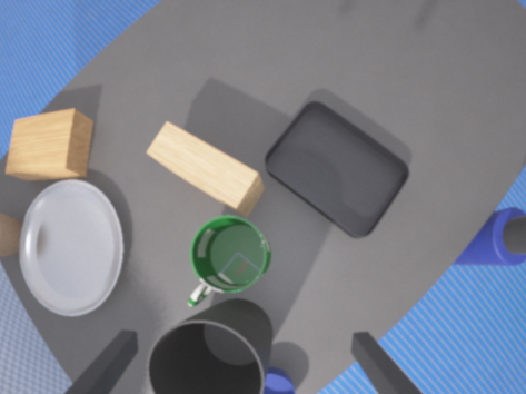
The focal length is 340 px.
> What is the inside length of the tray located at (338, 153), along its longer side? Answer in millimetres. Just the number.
175
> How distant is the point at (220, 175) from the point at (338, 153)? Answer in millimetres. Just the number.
185
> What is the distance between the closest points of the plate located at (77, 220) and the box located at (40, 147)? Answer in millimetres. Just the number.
9
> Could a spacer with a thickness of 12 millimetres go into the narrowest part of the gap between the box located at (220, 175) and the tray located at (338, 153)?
Yes.
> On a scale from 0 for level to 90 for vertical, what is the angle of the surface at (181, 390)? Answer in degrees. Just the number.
90
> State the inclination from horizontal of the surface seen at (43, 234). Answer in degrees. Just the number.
1
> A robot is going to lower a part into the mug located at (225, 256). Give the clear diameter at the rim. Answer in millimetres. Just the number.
83
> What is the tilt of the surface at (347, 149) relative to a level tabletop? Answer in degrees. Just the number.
0
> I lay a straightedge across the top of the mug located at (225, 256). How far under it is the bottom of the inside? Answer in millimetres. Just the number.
89
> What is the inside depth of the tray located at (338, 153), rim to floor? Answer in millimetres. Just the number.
27
